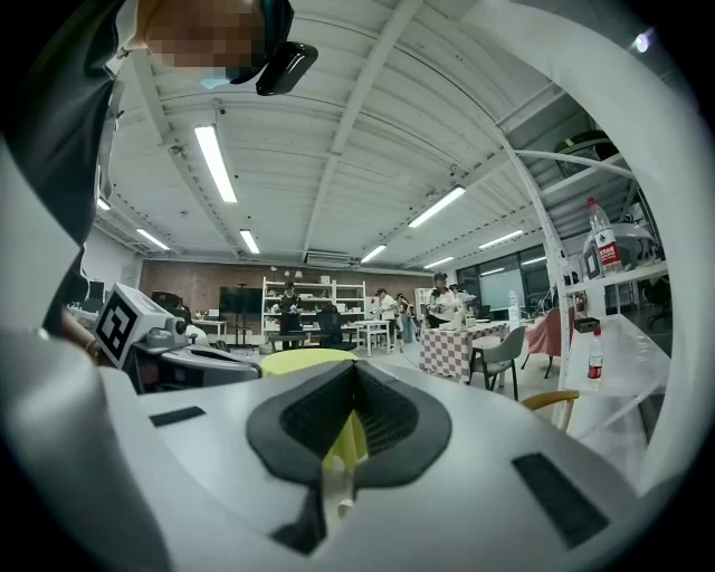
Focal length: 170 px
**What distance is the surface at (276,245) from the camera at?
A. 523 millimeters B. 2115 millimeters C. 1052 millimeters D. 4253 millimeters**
D

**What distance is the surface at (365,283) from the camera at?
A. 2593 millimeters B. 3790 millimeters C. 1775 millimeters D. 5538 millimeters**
D

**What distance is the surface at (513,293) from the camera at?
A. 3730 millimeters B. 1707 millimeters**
A

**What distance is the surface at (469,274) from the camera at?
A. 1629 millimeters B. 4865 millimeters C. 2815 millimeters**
B

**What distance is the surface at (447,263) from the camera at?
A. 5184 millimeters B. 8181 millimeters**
A

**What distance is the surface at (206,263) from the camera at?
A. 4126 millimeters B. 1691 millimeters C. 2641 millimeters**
A

